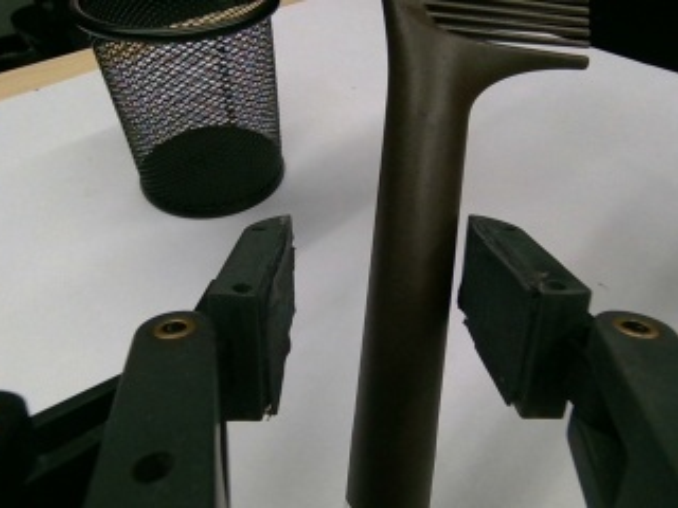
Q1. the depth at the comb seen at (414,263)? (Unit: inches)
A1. 3.6

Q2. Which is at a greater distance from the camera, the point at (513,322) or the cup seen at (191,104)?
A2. cup seen at (191,104)

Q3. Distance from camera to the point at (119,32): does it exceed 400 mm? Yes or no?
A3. No.

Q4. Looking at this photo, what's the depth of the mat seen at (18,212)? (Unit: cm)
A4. 25.2

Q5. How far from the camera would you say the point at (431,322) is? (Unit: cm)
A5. 9.3

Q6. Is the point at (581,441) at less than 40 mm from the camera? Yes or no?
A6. No.

